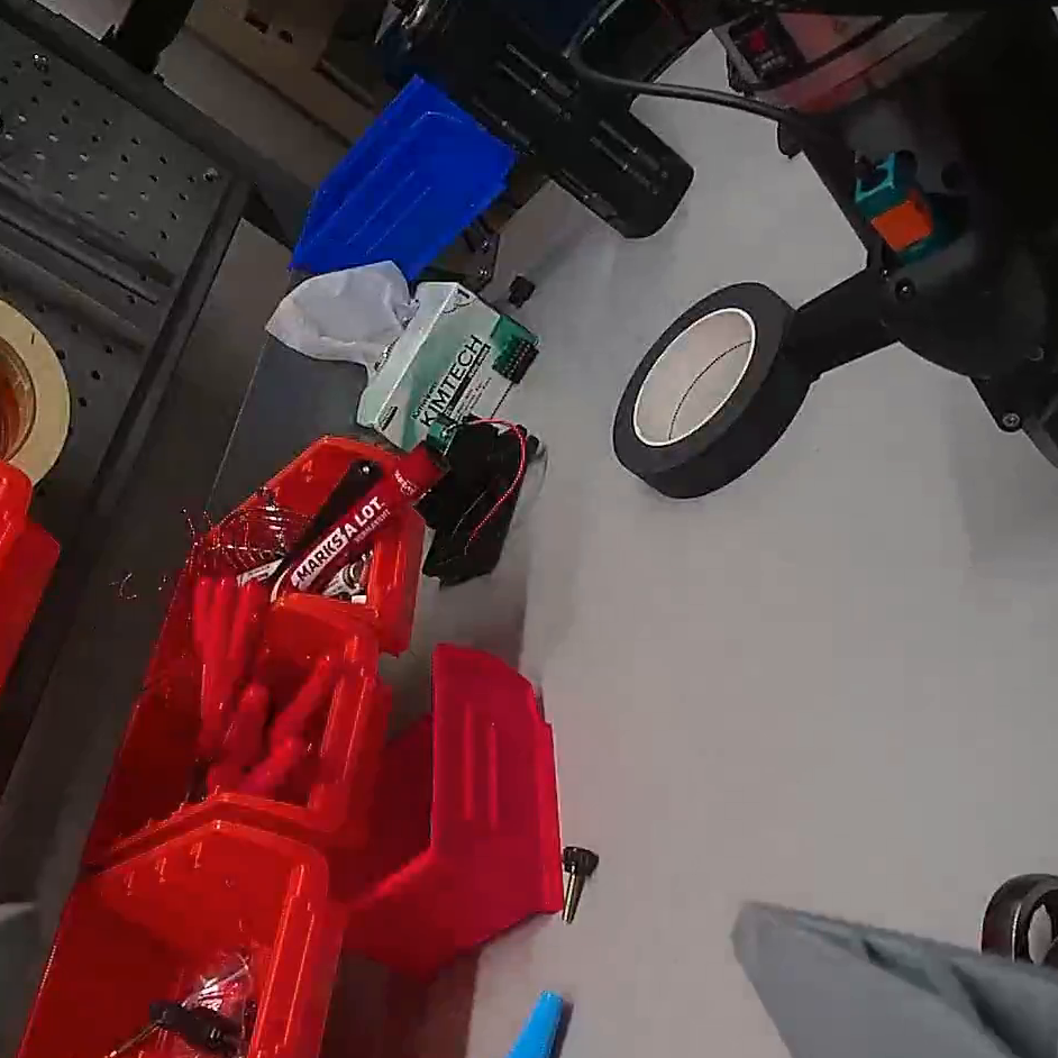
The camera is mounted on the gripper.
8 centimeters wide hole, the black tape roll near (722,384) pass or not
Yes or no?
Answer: No.
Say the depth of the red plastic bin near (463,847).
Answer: 45.7 centimeters.
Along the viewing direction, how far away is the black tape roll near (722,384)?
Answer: 51.0 centimeters.
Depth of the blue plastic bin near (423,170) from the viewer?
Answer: 73.8 centimeters.
